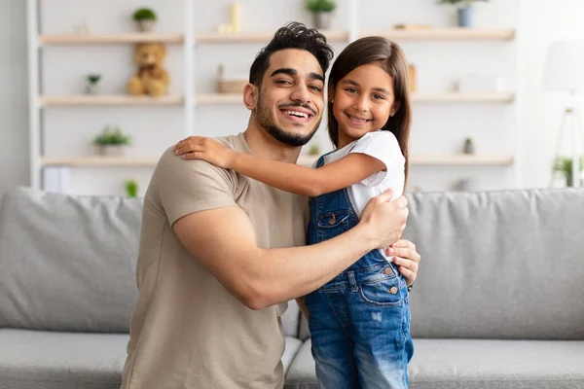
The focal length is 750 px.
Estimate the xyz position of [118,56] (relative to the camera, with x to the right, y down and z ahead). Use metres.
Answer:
(-1.38, -1.09, 5.93)

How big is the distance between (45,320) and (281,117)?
1.22 metres

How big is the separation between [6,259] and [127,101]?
10.6ft

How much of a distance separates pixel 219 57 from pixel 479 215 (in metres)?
3.72

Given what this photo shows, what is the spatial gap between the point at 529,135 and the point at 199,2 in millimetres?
2772

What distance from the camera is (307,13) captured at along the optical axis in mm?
5797

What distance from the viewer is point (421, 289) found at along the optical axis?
2469 mm

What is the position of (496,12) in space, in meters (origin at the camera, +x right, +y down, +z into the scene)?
(1.58, -1.40, 5.75)

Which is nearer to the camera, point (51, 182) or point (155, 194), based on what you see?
point (155, 194)

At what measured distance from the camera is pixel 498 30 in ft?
17.9

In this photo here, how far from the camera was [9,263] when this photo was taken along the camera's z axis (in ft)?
8.41

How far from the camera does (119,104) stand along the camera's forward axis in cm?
584

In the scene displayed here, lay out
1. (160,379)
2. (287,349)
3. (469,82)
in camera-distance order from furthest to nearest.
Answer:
(469,82) → (287,349) → (160,379)

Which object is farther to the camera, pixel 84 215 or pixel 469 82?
pixel 469 82

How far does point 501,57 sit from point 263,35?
1837 millimetres

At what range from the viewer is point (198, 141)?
5.39ft

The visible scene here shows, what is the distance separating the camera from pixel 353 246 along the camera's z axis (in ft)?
5.30

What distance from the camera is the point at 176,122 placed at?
590 centimetres

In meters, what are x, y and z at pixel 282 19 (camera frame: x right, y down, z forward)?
(-0.07, -1.36, 5.83)

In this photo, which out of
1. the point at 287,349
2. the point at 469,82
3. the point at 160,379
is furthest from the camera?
the point at 469,82

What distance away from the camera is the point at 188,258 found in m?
1.67

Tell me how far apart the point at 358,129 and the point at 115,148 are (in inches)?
162

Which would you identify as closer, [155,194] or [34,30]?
[155,194]
